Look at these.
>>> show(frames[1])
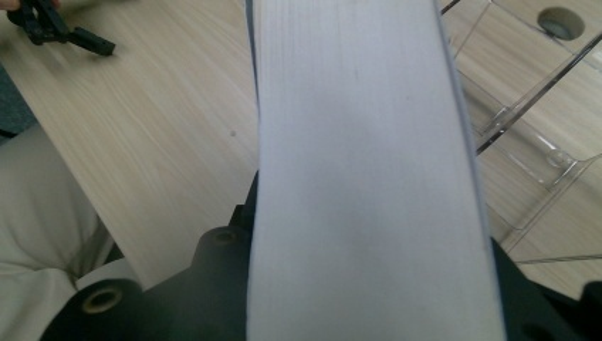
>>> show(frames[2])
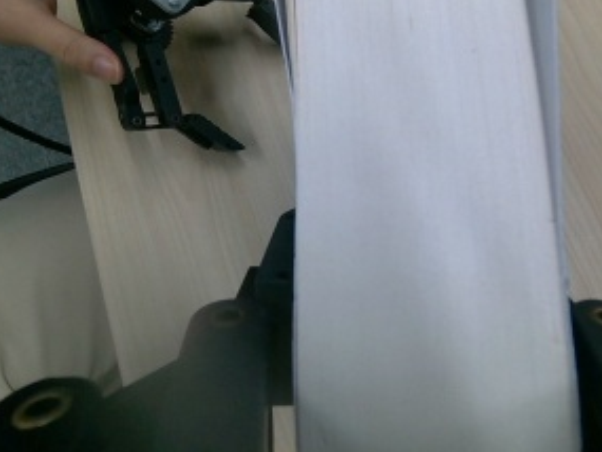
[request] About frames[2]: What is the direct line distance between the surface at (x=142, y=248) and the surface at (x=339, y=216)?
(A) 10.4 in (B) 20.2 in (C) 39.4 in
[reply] (A)
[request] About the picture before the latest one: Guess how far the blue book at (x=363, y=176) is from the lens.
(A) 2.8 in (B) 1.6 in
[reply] (A)
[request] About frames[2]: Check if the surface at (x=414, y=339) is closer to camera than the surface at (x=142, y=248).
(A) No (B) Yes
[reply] (B)
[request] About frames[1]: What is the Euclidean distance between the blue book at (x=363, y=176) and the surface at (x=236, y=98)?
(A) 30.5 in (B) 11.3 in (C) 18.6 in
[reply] (B)
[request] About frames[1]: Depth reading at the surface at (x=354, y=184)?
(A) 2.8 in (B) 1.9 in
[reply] (A)
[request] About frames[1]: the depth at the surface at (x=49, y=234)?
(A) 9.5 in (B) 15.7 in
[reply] (B)
